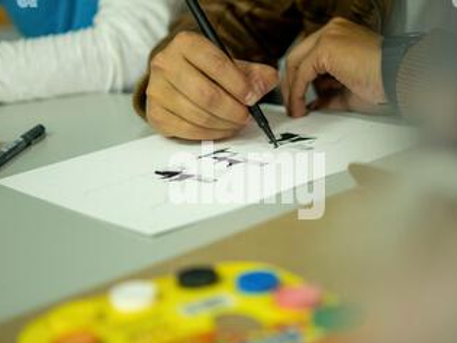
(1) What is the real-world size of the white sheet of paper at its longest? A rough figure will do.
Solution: Somewhere around 32 cm.
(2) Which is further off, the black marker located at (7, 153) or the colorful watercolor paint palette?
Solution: The black marker, it's more distant.
